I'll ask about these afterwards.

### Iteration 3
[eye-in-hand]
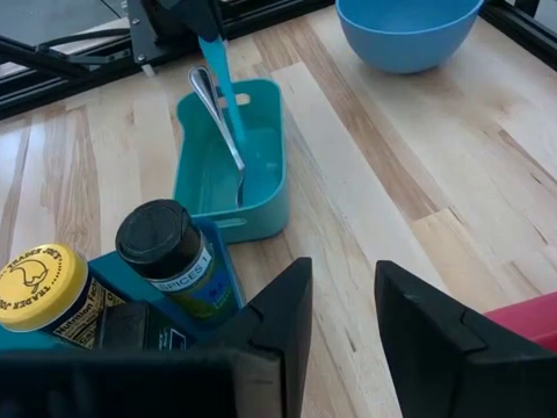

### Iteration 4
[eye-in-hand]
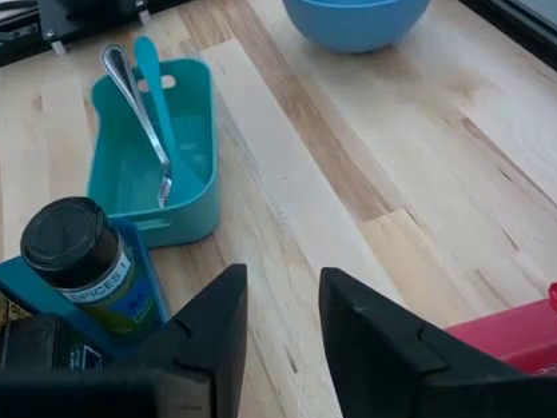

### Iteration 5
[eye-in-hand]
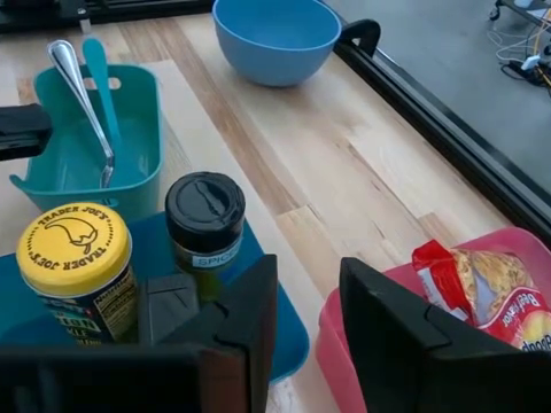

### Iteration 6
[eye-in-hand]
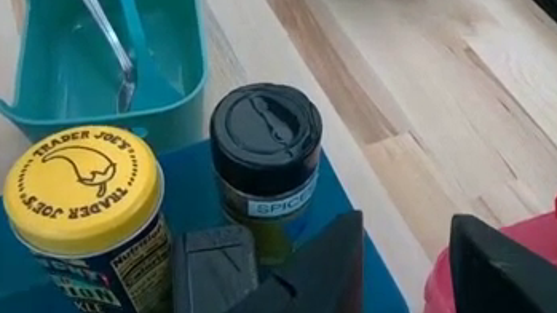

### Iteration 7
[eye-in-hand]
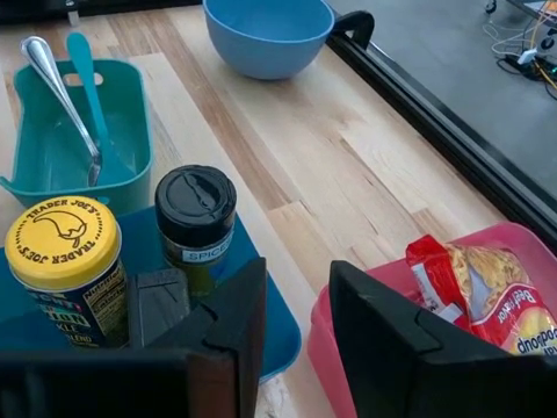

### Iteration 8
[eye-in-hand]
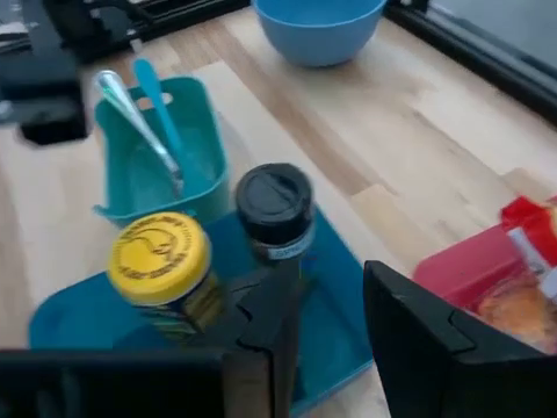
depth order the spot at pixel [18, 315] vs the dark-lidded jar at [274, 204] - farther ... The spot at pixel [18, 315]
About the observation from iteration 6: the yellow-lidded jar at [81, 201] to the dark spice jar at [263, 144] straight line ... 6.5 centimeters
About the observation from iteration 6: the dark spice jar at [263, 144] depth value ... 20.2 centimeters
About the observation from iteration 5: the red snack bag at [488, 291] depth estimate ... 21.9 centimeters
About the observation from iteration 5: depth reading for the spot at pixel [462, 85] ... 226.7 centimeters
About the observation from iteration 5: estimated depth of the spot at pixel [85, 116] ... 36.5 centimeters
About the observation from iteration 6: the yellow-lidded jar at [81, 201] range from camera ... 18.1 centimeters
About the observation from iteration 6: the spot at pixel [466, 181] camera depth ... 32.2 centimeters
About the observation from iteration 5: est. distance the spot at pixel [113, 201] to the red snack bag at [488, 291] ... 25.5 centimeters
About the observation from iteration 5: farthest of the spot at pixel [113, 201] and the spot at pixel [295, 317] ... The spot at pixel [113, 201]
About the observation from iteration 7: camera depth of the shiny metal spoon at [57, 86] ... 31.6 centimeters
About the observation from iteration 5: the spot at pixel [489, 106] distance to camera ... 217.2 centimeters
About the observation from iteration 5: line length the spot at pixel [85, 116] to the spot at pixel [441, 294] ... 34.9 centimeters
